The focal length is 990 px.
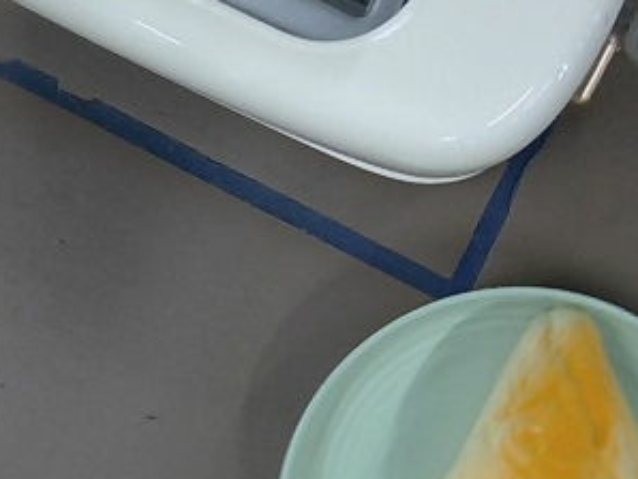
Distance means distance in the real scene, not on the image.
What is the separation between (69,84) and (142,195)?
0.178 ft

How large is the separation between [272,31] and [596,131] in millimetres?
194

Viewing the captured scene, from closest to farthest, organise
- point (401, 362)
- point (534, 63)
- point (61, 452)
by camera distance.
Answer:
point (534, 63), point (401, 362), point (61, 452)

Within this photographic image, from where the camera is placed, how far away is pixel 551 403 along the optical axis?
1.233 feet

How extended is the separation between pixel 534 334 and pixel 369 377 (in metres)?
0.07

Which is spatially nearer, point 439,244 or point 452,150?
point 452,150

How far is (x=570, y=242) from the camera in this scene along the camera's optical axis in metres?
0.41

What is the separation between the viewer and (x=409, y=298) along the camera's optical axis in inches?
16.64

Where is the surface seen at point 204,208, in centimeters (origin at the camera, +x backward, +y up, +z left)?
(-42.9, 1.3, 4.8)

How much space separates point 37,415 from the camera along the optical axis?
0.44m

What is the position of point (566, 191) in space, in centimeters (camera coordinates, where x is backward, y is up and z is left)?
(-41.3, 2.0, -10.4)

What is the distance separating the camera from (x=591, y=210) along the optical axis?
41.2 cm

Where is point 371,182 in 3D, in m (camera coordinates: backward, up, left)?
(-0.421, 0.024, -0.022)

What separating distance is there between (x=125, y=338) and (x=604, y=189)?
21.5 centimetres

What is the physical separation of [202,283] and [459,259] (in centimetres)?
11.1

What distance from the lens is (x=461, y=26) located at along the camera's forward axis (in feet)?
0.85

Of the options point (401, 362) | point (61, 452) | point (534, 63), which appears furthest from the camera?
point (61, 452)

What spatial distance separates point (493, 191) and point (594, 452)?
11.6cm

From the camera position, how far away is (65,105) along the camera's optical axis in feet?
1.42

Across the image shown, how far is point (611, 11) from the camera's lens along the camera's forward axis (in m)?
0.26

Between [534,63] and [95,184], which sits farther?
[95,184]

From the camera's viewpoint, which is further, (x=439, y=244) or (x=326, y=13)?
(x=439, y=244)

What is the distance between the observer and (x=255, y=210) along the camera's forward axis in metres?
0.43
